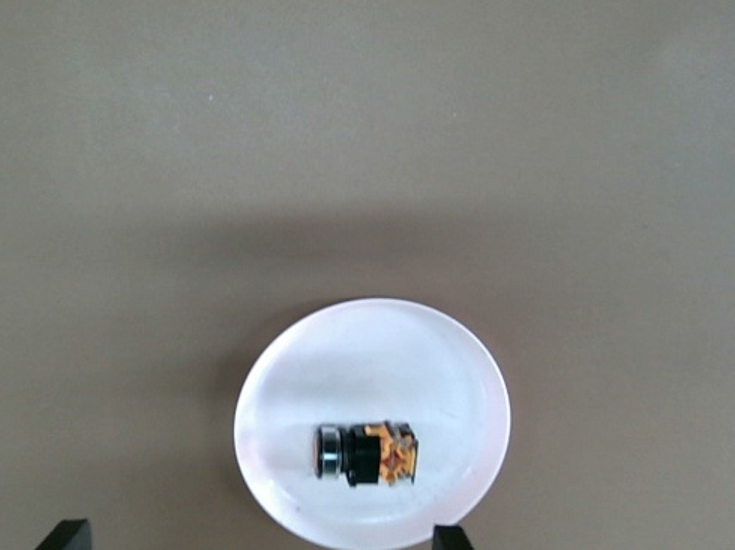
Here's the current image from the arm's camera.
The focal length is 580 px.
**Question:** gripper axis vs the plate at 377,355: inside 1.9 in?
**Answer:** Nope

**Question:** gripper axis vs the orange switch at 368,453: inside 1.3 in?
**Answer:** Nope

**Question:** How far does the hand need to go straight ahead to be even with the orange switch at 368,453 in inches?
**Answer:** Around 8.4 in

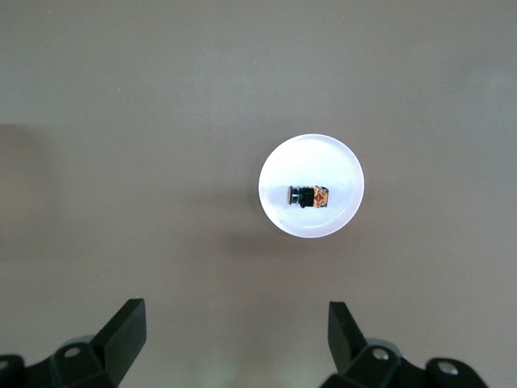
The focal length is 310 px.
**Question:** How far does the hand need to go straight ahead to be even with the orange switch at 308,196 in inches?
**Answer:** Around 15.0 in

